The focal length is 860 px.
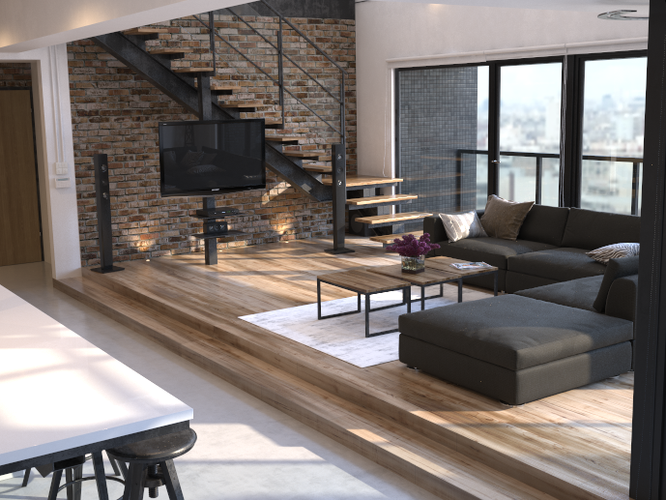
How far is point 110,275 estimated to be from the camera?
28.1 ft

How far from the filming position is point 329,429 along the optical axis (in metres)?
4.87

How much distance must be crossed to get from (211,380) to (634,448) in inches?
121

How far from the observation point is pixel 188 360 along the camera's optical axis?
6.34 meters

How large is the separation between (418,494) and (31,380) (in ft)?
6.51

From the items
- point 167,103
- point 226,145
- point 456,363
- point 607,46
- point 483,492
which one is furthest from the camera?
point 167,103

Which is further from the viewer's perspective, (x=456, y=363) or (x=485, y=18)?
(x=485, y=18)

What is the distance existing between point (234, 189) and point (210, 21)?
170cm

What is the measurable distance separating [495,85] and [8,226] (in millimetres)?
5921

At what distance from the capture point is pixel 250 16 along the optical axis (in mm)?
8712

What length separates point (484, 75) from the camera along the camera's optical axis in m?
9.06

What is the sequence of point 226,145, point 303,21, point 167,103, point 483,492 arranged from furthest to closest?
point 303,21, point 167,103, point 226,145, point 483,492

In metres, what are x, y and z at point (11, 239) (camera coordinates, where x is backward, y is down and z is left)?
(-10.26, -0.13, 3.91)

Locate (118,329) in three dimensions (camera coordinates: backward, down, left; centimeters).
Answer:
(-727, 68, 183)

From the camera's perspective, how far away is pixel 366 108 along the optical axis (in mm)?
10646

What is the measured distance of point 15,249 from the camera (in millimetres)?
10307

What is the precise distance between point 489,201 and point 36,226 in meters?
5.56

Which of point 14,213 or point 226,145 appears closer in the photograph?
point 226,145

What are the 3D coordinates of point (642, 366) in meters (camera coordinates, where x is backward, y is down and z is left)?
(-3.56, 0.47, -1.26)

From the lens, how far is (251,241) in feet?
33.4

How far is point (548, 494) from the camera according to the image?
12.9ft

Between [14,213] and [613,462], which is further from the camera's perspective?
[14,213]

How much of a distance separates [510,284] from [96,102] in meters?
4.65
